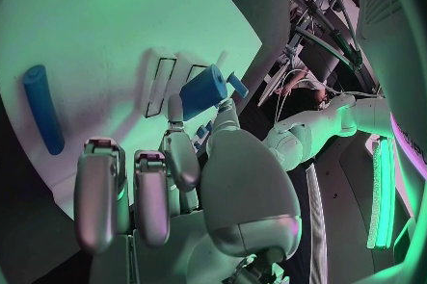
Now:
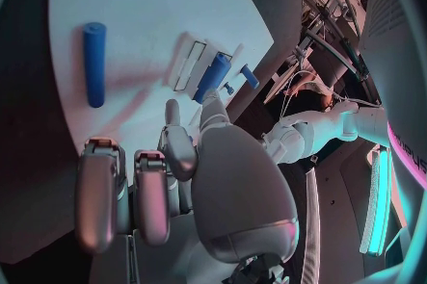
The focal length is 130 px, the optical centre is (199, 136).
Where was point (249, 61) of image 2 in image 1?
[235, 68]
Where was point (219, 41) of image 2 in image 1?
[194, 53]
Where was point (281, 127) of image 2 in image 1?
[277, 133]
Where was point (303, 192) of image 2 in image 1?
[304, 189]
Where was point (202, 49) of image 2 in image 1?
[173, 65]
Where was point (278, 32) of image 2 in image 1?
[265, 32]
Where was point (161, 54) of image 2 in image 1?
[123, 80]
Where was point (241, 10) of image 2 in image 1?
[219, 12]
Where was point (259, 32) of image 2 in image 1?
[244, 35]
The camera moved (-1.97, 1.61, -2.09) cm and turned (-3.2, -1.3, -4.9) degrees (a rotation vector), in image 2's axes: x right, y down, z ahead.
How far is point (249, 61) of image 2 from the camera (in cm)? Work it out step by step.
Match in image 1: (235, 68)
Lens distortion: too large to triangulate
Depth by eye ≈ 25.1 cm
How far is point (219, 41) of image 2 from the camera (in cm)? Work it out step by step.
Match in image 1: (194, 53)
Lens distortion: too large to triangulate
Depth by eye ≈ 14.9 cm
